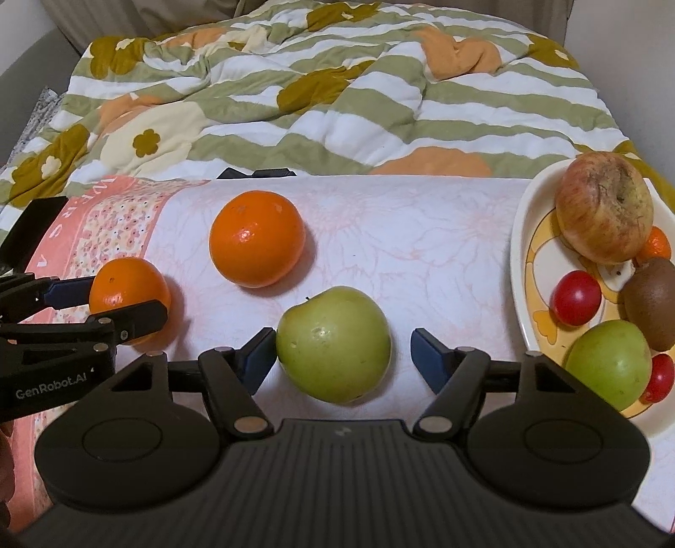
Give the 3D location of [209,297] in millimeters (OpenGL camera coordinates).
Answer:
(-87, -25, -193)

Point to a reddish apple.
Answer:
(603, 211)

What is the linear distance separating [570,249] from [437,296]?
10.4cm

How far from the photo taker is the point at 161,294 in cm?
17.2

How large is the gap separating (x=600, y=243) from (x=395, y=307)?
13.0 cm

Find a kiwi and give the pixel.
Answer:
[650, 299]

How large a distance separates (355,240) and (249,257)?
68 millimetres

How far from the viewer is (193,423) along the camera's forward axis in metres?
0.05

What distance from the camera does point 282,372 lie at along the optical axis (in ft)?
0.55

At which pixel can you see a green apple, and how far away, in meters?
(333, 342), 0.127 meters

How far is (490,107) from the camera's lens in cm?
52.0

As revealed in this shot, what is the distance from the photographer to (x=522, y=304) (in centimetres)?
13.6

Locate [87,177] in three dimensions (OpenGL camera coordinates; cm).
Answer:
(-60.1, 19.3, -54.6)

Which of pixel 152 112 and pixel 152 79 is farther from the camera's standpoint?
pixel 152 79

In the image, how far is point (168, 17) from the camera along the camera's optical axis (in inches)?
31.96

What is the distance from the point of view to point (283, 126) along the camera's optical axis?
53.7 cm

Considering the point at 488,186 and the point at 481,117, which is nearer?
the point at 488,186

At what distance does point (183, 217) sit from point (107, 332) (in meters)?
0.13

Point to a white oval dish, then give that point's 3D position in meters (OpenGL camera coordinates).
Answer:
(517, 253), at (0.092, 0.003, -0.148)

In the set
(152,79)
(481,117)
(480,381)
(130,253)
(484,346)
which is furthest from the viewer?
(152,79)

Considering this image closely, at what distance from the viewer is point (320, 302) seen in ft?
0.45
